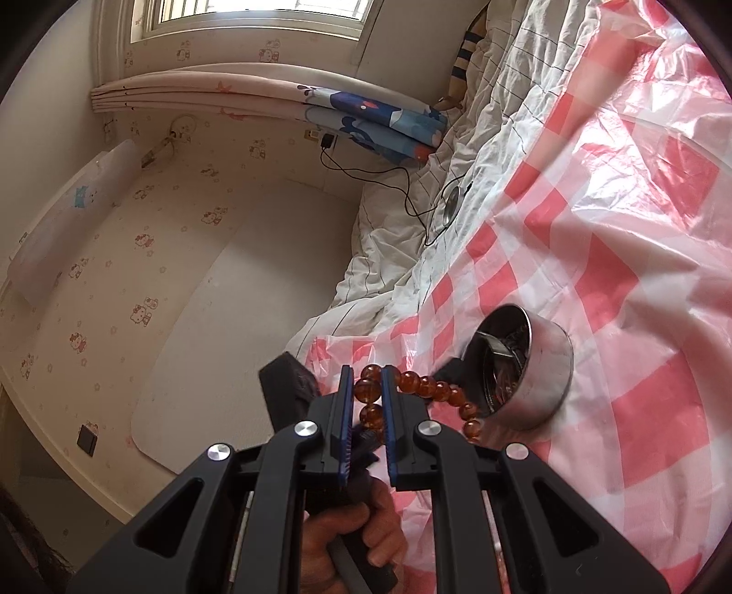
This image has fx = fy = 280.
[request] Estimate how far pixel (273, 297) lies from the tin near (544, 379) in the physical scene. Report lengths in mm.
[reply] 941 mm
